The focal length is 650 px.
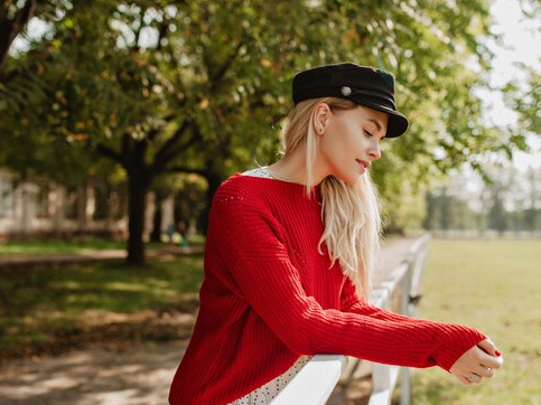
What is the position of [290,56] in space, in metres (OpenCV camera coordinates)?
(0.17, -1.26, 5.59)

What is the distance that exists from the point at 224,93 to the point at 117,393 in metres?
3.06

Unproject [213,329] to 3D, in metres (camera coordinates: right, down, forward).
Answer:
(-0.15, 0.33, 1.67)

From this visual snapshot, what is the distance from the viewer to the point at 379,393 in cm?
266

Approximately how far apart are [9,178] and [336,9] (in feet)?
92.0

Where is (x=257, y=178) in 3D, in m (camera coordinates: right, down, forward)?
(-0.04, -0.06, 1.70)

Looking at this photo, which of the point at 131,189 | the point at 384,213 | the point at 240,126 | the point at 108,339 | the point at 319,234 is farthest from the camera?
the point at 131,189

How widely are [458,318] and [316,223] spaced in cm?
983

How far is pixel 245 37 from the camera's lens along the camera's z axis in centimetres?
632

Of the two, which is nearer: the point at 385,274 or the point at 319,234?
the point at 319,234

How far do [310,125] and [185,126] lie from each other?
1453 cm

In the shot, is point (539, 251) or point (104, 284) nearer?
point (104, 284)

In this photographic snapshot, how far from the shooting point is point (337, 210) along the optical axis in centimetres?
185

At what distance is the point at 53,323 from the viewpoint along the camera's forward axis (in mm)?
9347

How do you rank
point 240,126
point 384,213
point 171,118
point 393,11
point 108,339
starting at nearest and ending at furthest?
1. point 384,213
2. point 393,11
3. point 240,126
4. point 108,339
5. point 171,118

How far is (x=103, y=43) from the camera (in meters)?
7.11

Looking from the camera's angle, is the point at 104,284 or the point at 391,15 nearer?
the point at 391,15

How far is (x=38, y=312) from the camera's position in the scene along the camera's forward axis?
10.2 metres

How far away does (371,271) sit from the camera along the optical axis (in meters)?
1.94

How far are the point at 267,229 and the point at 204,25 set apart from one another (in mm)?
6148

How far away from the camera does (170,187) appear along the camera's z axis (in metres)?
35.3

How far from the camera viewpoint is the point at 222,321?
164 cm

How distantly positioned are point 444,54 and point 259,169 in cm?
508
